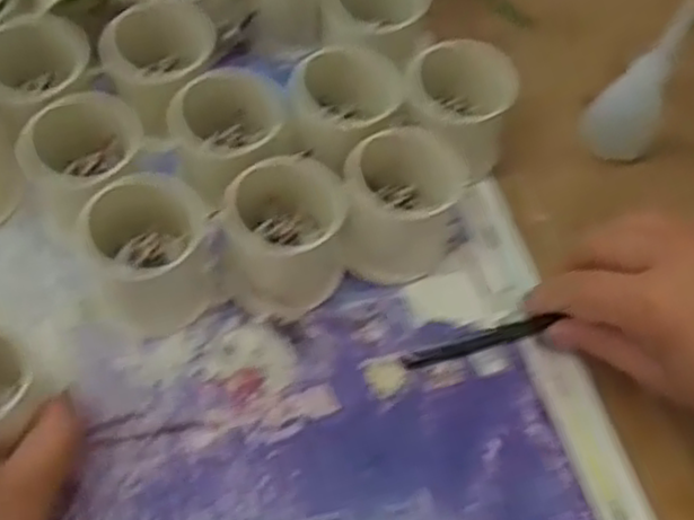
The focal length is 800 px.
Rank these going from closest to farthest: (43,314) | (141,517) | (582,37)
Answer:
(141,517), (43,314), (582,37)

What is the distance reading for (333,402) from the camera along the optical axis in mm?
356

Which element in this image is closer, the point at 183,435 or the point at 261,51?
the point at 183,435

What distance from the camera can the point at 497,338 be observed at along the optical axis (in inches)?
14.70

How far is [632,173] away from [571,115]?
4.8cm

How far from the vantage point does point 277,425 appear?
34.7 cm

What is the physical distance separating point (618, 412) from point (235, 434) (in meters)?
0.169

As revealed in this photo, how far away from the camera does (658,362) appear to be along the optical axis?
0.321m

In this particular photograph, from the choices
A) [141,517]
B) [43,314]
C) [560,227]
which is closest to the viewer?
[141,517]

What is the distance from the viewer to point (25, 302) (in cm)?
37.4

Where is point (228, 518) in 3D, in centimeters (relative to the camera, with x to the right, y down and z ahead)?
(-4.9, 10.6, 32.4)

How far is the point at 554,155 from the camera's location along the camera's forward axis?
441 mm

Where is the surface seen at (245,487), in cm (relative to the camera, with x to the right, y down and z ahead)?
(-4.3, 9.5, 33.1)

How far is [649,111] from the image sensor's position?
419mm

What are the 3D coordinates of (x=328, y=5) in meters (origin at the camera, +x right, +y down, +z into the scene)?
(-0.010, -0.131, 0.423)

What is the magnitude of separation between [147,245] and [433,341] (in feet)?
0.455

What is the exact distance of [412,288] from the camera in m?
0.390

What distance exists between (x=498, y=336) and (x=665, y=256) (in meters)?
0.084

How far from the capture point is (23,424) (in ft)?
0.967

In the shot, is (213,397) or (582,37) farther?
(582,37)

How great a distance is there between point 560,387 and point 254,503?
0.146m

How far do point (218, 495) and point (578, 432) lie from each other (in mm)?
160

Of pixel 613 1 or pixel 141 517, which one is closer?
pixel 141 517
